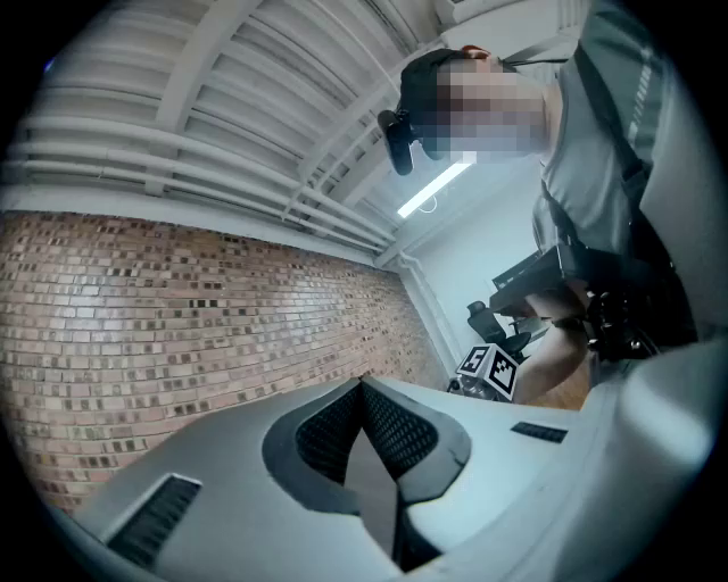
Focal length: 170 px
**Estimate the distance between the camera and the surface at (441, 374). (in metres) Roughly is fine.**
Somewhere near 2.5 metres.

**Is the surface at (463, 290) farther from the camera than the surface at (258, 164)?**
yes

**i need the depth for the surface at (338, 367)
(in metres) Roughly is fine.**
Close to 1.3 metres.

